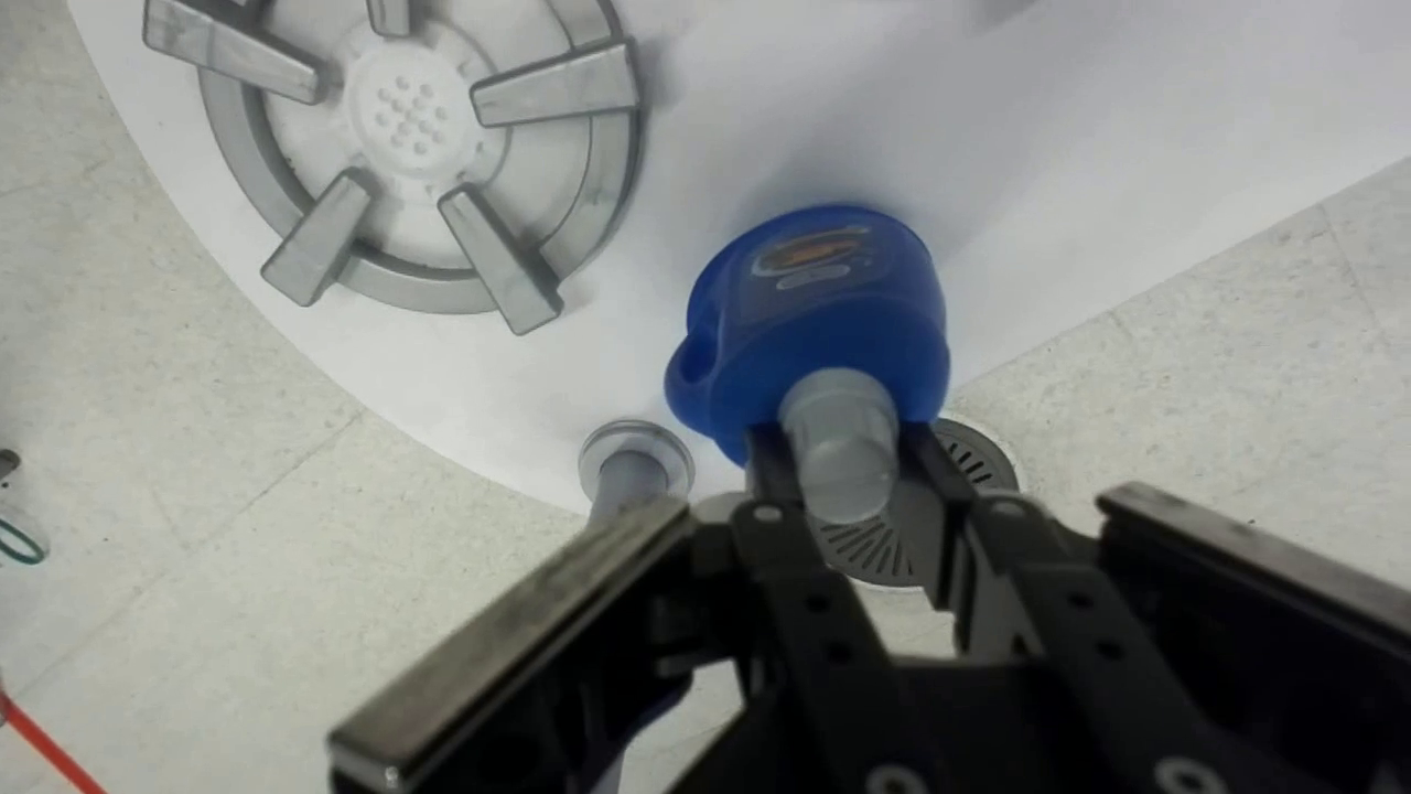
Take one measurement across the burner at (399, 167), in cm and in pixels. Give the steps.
Actual size ≈ 12.7 cm
Edge pixels: (229, 167), (634, 167)
Size in pixels = 634 − 229 = 405 px
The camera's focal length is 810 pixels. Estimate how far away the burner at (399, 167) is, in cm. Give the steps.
Depth = focal length × actual size ÷ size in pixels = 810 × 12.7 ÷ 405 = 25.4 cm
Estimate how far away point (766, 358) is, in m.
0.176
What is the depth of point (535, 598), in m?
0.108
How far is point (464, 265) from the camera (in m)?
0.264
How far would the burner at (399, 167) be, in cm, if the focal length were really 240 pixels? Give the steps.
Depth = focal length × actual size ÷ size in pixels = 240 × 12.7 ÷ 405 = 7.5 cm
